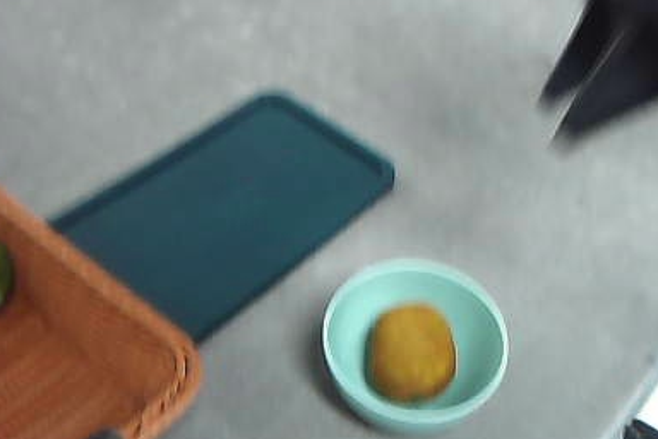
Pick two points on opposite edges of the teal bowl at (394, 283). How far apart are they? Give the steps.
True span: about 12.2 cm
Edges: (376, 264), (455, 422)
Span in pixels = sqrt((455 - 376)^2 + (422 - 264)^2) = 177 px
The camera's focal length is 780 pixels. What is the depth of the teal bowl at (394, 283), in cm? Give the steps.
Depth = focal length * true span / span in pixels = 780 * 12.2 / 177 = 53.8 cm
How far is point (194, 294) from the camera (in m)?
0.570
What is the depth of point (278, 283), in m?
0.589
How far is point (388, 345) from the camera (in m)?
0.512
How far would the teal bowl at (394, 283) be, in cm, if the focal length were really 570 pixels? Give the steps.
Depth = focal length * true span / span in pixels = 570 * 12.2 / 177 = 39.3 cm
